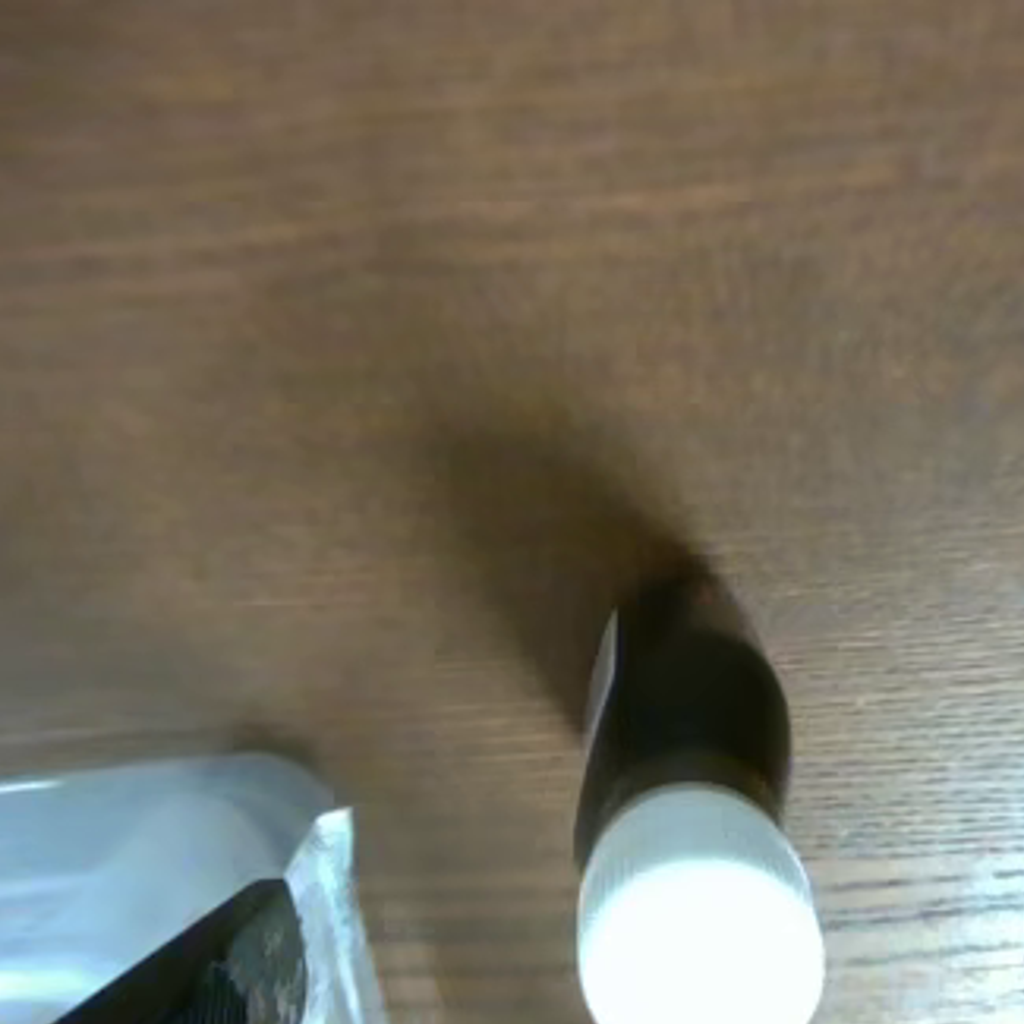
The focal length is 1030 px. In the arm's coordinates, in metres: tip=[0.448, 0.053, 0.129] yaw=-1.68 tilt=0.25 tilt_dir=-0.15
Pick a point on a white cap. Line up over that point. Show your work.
White cap: pixel (704, 946)
Going straight down, the gripper lands at: (624, 708)
Error right in the image ≈ 0.010 m
Error up in the image ≈ -0.015 m
Image right, in the arm's axes = (cos(yaw), sin(yaw)) = (cos(-1.68), sin(-1.68)) = (-0.109, -0.994)
Image up, in the arm's axes = (-sin(yaw), cos(yaw)) = (0.994, -0.109)
Move = error right × image right + error up × image up = 0.010 × (-0.109, -0.994) + (-0.015) × (0.994, -0.109) = (-0.016, -0.008) m
Target = tip + move = (0.448, 0.053) + (-0.016, -0.008) = (0.432, 0.045) m
Distance to move = √((-0.016)² + (-0.008)²) = 0.018 m
Lined up before the move (within 0.02 m)? 0.018 < 0.02, so yes
